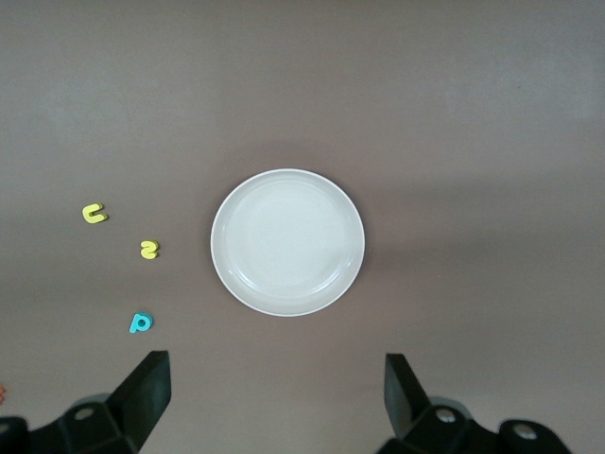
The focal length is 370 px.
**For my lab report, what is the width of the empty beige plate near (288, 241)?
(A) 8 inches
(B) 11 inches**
A

